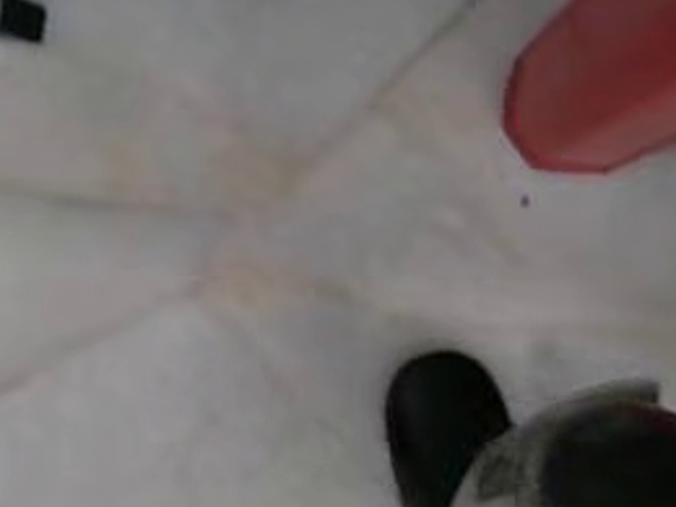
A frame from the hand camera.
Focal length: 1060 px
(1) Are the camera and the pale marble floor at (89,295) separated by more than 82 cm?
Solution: no
